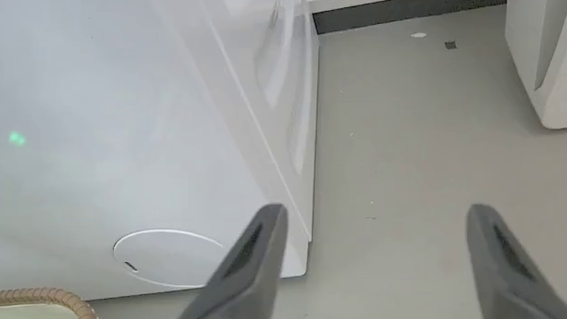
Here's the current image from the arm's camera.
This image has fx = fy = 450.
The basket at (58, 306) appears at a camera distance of 39.0cm.
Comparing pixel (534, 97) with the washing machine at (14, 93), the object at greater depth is pixel (534, 97).
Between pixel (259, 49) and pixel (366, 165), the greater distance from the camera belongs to pixel (366, 165).
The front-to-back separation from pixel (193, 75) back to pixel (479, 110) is 31.2cm.
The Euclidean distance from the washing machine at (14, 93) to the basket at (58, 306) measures 17.7cm.
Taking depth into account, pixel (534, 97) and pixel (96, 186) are 49.4cm apart.
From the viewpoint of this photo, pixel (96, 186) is 37.8cm away.
